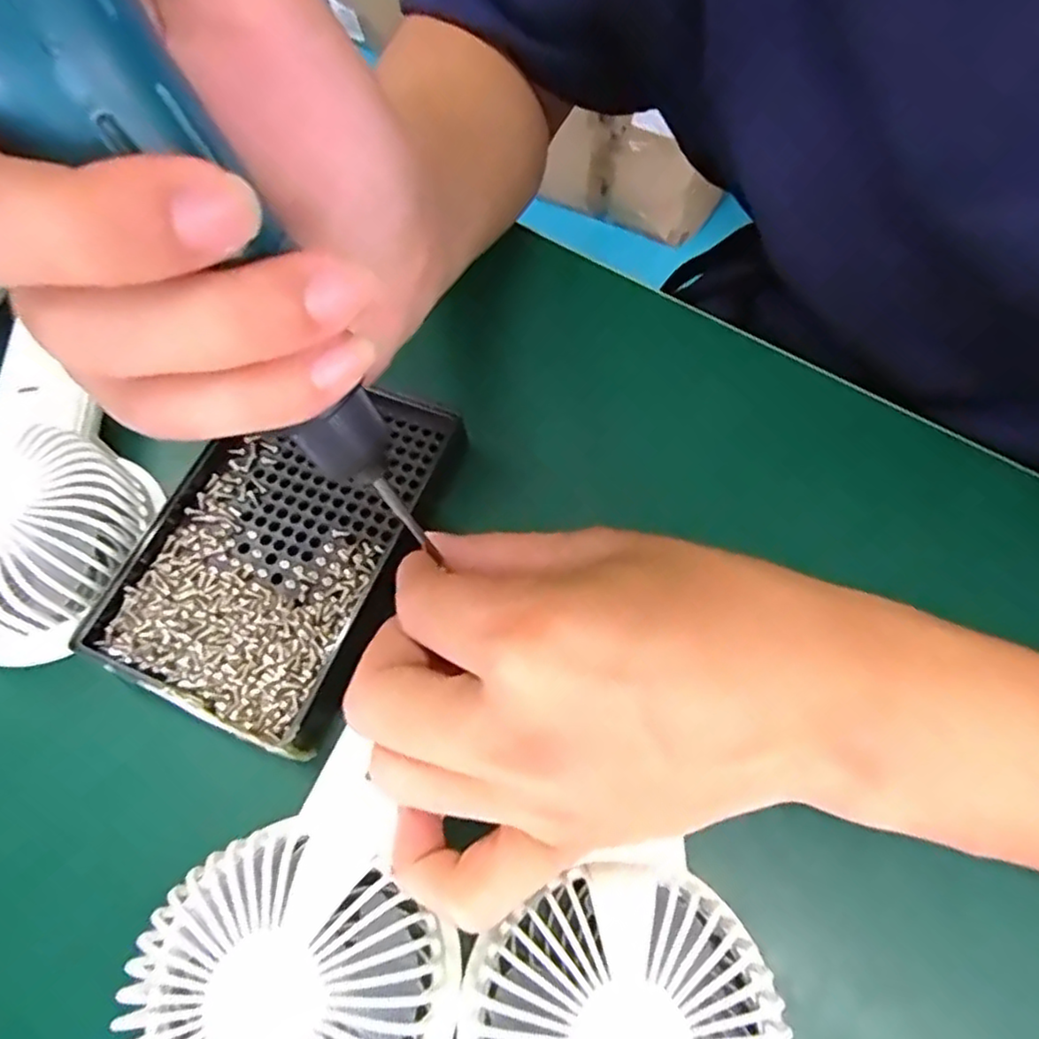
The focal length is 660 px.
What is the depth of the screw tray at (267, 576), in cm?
25.2
